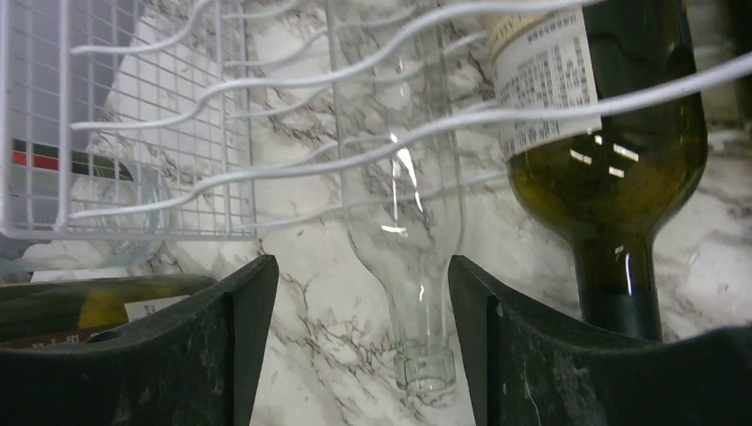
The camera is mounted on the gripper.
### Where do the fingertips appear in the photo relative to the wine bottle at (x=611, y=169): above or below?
below

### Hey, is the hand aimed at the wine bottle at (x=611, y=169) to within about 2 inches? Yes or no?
no

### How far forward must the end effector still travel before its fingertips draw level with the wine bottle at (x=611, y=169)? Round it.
around 2 centimeters

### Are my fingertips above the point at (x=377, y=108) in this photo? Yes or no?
no

